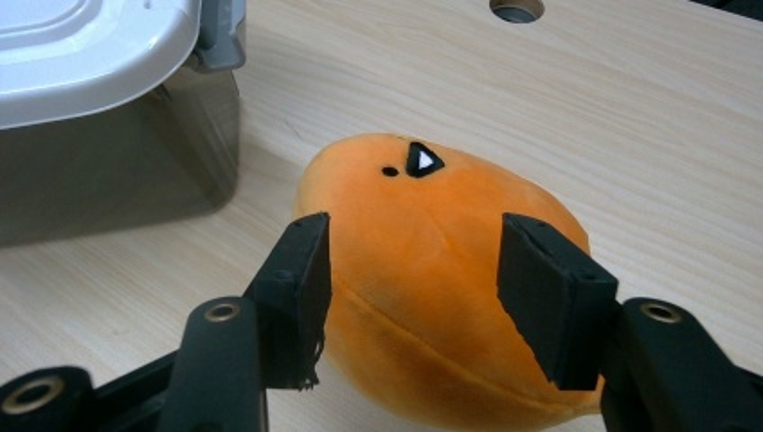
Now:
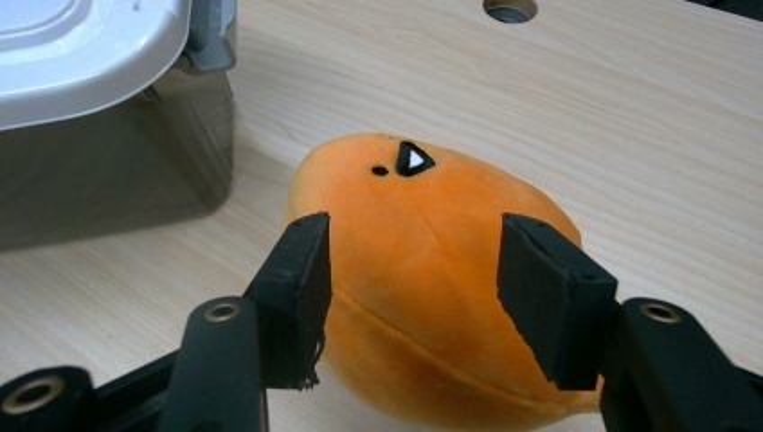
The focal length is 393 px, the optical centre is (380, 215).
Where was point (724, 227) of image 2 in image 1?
[729, 230]
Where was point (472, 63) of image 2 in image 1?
[478, 63]
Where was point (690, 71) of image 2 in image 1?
[697, 72]
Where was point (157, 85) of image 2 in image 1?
[167, 83]
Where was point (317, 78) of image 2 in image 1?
[323, 76]
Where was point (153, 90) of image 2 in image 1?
[164, 88]
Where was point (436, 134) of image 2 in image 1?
[442, 133]
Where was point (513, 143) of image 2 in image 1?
[519, 143]
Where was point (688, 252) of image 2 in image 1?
[693, 255]
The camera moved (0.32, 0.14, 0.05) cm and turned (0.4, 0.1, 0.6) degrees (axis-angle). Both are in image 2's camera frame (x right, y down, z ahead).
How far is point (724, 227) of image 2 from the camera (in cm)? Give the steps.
In image 1: (729, 230)
Lens distortion: small
With the camera's turn undone = (729, 230) rotated by (-0.4, -0.1, -0.6) degrees = (728, 229)
Shift in x = 728 - 724 = 4 px, too small to triangulate
Depth ≈ 25.0 cm
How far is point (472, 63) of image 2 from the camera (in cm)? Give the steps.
In image 1: (478, 63)
Lens distortion: small
With the camera's turn undone = (478, 63) rotated by (-0.4, -0.1, -0.6) degrees = (475, 65)
Shift in x = 475 - 472 = 3 px, too small to triangulate
Depth ≈ 32.4 cm
